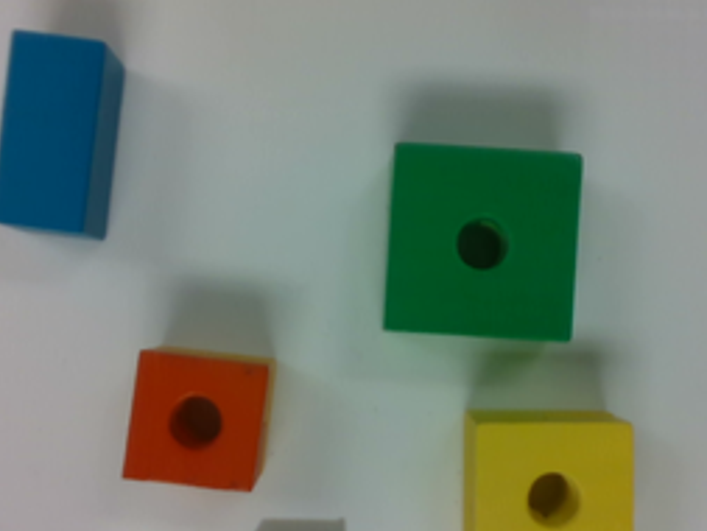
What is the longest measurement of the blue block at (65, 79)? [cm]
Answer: 5.8 cm
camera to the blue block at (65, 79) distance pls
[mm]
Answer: 262 mm
